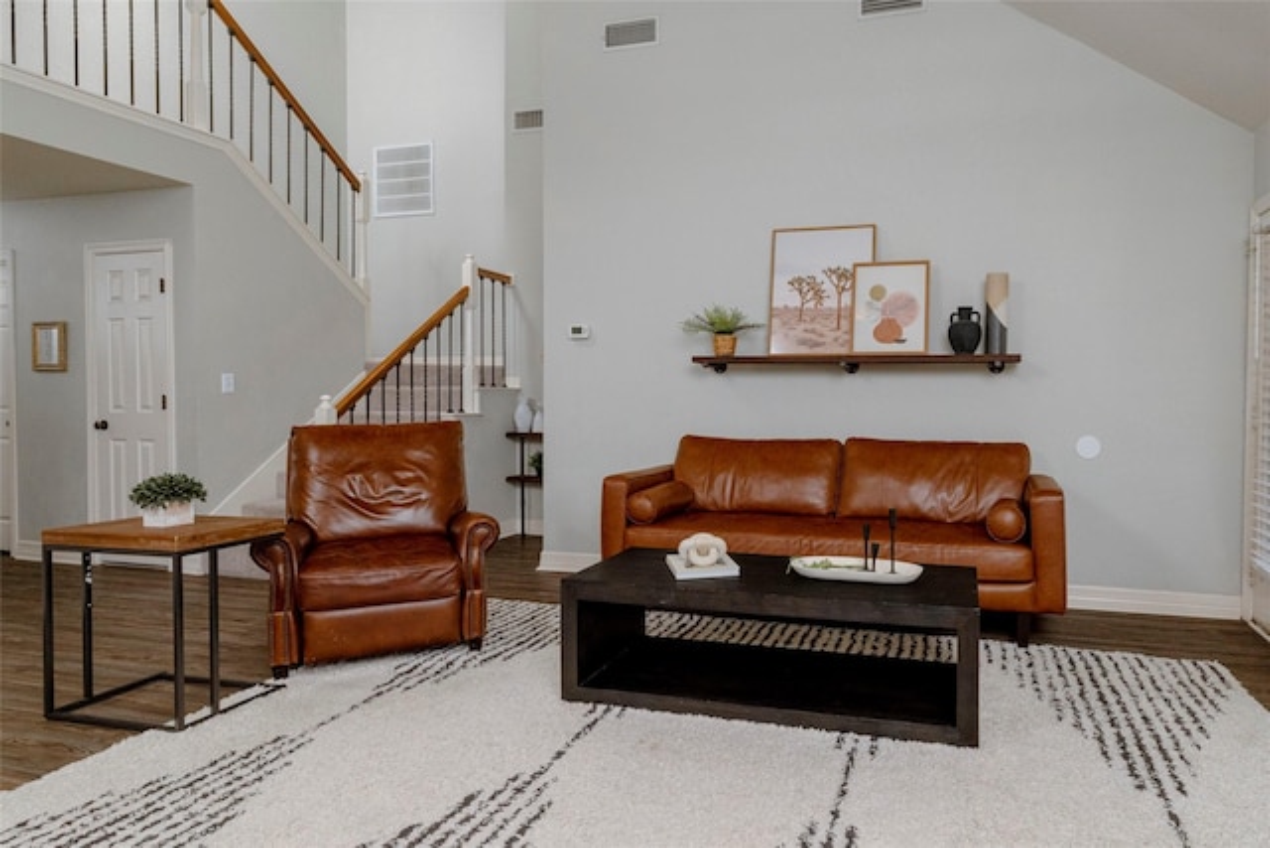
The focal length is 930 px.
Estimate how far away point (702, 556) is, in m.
3.350
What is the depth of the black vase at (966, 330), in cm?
481.2
